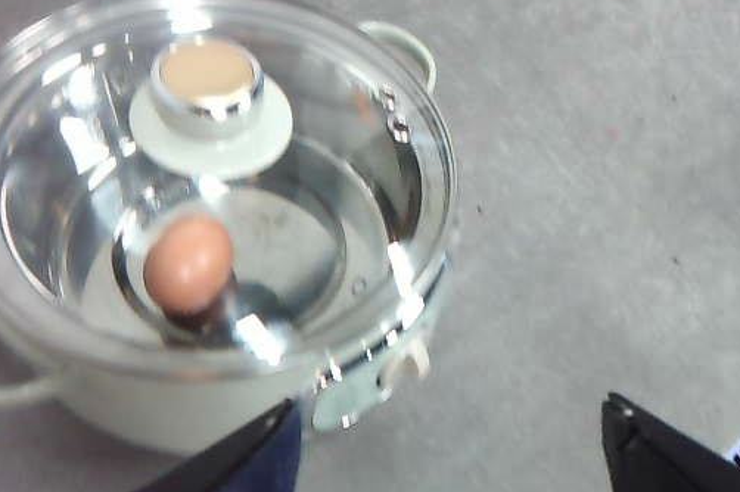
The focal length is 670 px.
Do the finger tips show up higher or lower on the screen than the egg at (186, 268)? lower
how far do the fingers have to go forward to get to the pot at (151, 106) 19.1cm
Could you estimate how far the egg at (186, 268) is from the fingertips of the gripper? 25.7cm
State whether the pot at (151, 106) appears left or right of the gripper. left
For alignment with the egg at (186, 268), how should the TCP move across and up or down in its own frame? 13.7cm to the left and 4.3cm down
